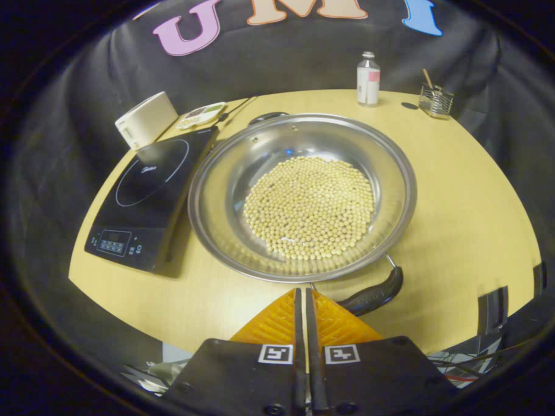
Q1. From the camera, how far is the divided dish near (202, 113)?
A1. 0.569m

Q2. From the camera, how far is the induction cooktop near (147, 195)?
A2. 0.291m

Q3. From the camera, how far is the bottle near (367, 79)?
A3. 0.357m

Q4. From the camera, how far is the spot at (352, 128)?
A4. 0.259m

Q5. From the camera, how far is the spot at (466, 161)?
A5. 0.262m

